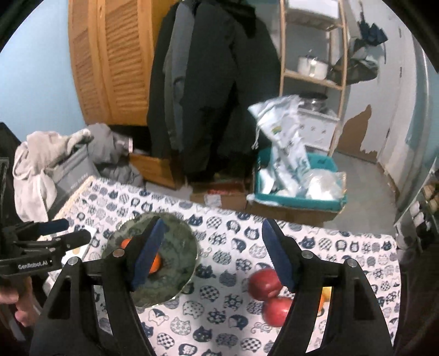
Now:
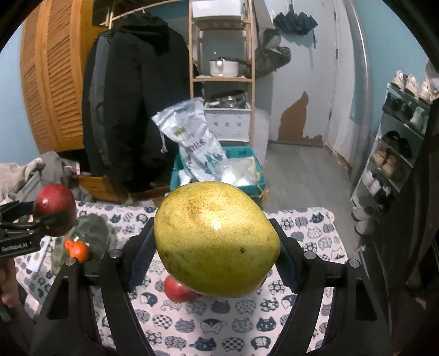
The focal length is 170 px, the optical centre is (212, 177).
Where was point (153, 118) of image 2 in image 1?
[250, 108]
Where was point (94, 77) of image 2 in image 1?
[172, 47]
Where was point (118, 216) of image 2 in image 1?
[199, 218]
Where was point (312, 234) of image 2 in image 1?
[381, 261]
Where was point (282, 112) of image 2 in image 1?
[346, 121]
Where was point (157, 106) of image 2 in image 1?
[250, 95]
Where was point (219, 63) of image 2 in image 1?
[312, 62]
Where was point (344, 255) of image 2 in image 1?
[399, 284]
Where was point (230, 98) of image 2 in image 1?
[313, 100]
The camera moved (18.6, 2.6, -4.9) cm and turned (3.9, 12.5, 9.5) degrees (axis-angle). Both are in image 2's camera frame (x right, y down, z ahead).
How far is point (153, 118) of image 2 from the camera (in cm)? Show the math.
In image 1: (250, 108)
Lens distortion: too large to triangulate
Estimated depth ≈ 55.9 cm
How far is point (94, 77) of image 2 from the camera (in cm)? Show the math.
In image 1: (172, 47)
Lens distortion: too large to triangulate
Estimated depth ≈ 49.5 cm
